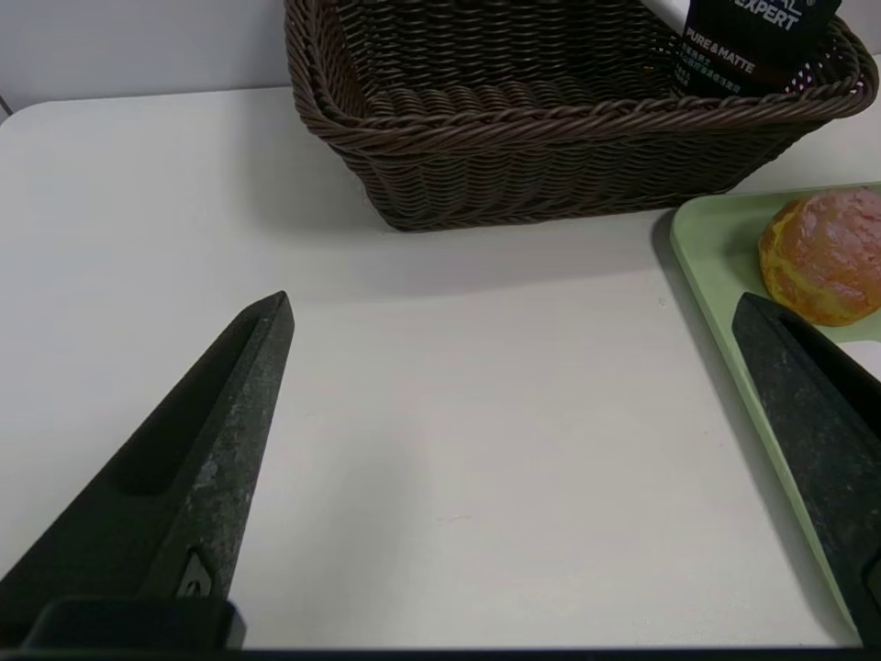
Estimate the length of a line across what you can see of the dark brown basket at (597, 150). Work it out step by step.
Physical size ≈ 26.4 cm
Opposite edges: (300, 115), (851, 115)
Size in the image = 851 - 300 = 551 px
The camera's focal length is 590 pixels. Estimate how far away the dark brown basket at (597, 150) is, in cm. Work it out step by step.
Distance from the camera = focal length × physical size / size in the image = 590 × 26.4 / 551 = 28.3 cm
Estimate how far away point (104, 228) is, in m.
0.35
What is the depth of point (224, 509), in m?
0.08
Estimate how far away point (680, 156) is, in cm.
31.5
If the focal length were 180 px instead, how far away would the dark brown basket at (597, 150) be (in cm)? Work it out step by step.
Distance from the camera = focal length × physical size / size in the image = 180 × 26.4 / 551 = 8.6 cm
